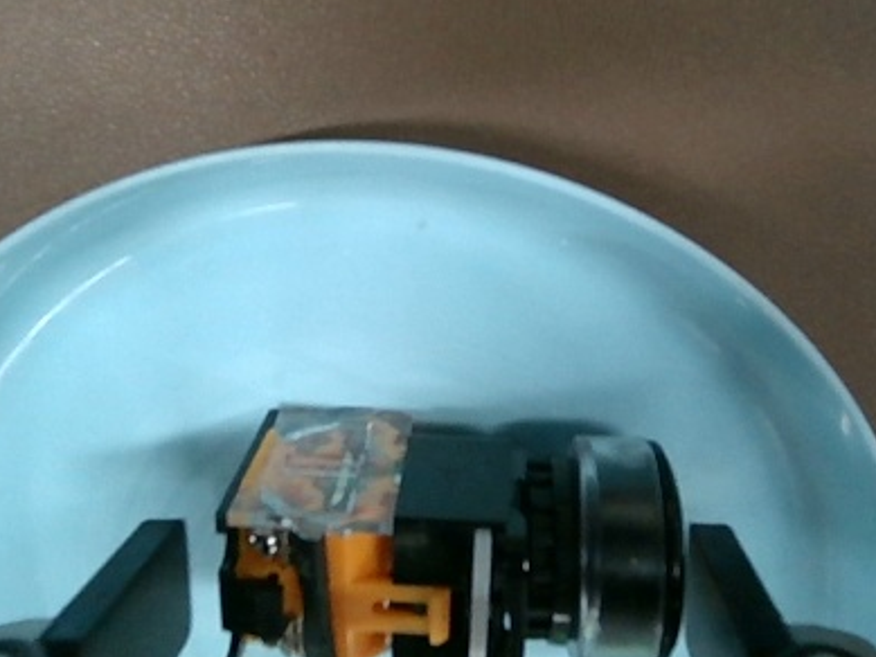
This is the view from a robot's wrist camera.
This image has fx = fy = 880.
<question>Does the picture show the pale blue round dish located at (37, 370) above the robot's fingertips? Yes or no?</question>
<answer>Yes.</answer>
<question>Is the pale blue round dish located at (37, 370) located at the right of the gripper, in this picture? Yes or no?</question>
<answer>No.</answer>
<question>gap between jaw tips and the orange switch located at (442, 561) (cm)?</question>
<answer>4.8 cm.</answer>
